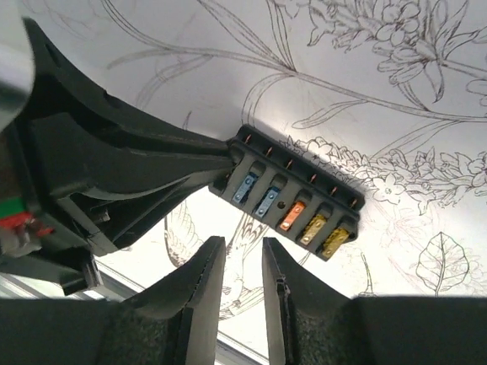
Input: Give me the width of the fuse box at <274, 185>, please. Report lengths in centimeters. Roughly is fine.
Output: Around 5 cm across.
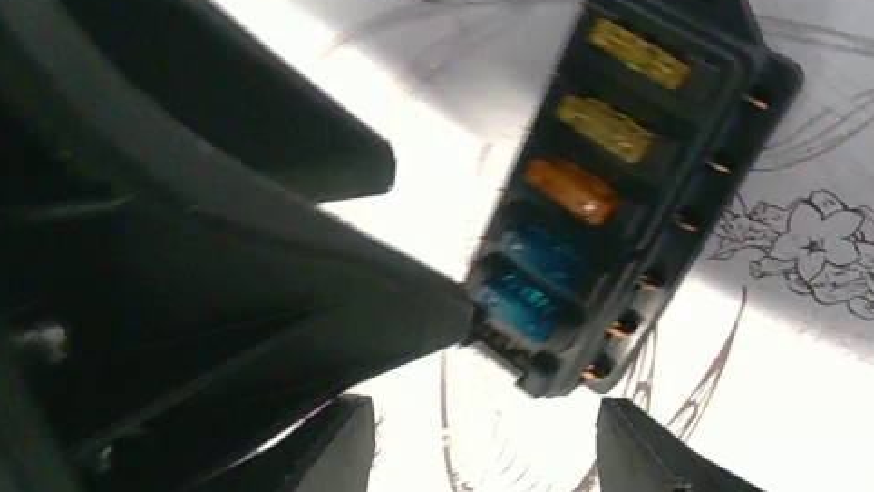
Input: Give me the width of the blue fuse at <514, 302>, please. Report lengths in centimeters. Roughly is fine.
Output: Around 1 cm across.
